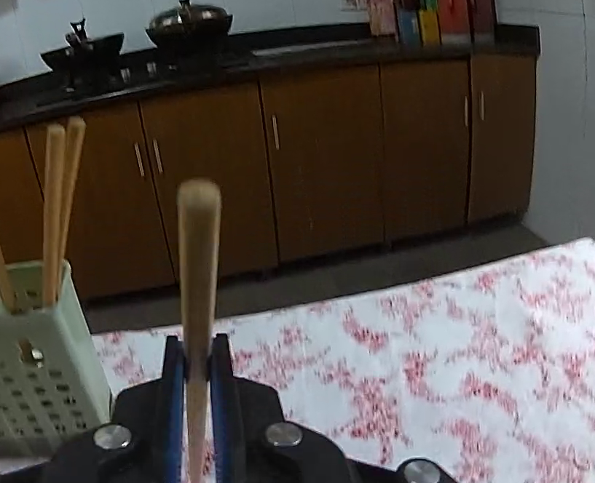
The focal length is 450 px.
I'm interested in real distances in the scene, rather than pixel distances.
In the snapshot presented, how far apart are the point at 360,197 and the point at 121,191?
83.3cm

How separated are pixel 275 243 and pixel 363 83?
639 mm

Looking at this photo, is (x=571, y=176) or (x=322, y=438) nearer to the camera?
(x=322, y=438)

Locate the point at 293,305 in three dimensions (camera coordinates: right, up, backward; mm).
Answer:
(-10, -217, -1514)

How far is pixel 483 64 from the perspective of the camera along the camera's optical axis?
150.5cm

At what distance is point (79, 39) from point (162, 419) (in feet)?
4.911

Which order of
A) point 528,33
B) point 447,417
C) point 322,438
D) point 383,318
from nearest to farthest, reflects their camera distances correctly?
point 322,438 < point 447,417 < point 383,318 < point 528,33

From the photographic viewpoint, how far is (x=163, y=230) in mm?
1464

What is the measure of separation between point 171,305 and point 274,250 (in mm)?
420

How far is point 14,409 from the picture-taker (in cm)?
25.8

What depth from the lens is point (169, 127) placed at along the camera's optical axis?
4.342ft

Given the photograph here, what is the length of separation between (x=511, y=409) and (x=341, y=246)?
4.498 feet

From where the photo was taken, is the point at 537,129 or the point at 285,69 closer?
the point at 285,69

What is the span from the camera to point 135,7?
1.595m

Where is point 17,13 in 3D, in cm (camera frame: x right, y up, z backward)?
(-113.4, 99.7, -144.5)

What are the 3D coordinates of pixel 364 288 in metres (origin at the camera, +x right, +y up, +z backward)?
(0.240, -0.163, -1.570)

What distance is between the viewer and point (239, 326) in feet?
1.438

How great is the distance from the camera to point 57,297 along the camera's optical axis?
23.3 centimetres

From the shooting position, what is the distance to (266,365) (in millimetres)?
390

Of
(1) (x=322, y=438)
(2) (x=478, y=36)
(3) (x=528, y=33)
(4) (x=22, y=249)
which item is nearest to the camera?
(1) (x=322, y=438)

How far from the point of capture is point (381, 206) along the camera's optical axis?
1.649 metres

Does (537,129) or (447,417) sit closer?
(447,417)

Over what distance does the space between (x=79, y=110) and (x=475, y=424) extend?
1.328 meters
